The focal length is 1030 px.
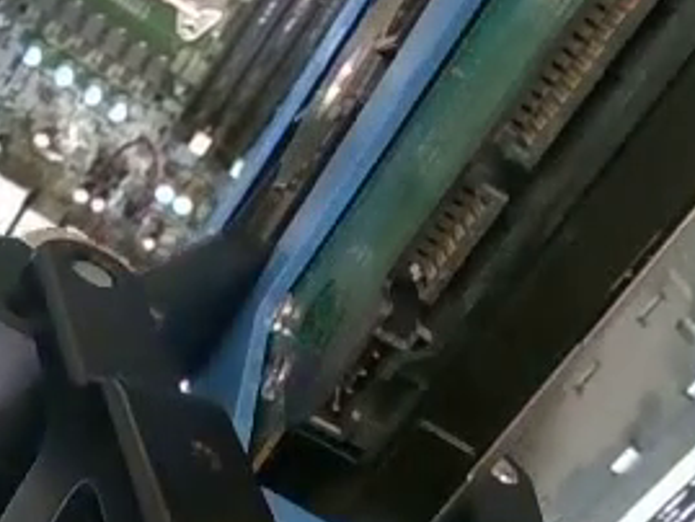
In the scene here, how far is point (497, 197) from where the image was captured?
0.396ft

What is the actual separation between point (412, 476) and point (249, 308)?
3.5 cm

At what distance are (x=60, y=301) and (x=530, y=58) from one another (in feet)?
0.192

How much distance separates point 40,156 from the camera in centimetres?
45.3

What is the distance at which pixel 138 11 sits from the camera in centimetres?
43.3

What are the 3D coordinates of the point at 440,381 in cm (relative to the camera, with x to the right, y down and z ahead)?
(1.1, 1.5, 12.4)

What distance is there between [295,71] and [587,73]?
333 mm

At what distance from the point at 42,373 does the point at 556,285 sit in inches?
2.31

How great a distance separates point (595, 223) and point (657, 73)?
0.057 feet

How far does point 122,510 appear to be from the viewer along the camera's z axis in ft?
0.267

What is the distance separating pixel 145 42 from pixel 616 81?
34.8 cm

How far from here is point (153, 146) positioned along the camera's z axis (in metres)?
0.452

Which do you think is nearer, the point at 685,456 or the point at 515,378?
the point at 515,378

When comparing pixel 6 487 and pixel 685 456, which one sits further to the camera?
pixel 685 456

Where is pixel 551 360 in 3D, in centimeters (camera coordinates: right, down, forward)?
(2.4, 1.2, 12.2)

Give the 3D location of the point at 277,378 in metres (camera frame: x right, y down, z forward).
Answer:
(-0.009, 0.016, 0.135)

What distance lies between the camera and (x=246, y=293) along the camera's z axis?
0.491 ft

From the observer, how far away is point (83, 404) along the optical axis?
92 millimetres

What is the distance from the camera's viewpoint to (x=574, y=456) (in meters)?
0.404

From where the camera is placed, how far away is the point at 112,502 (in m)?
0.083
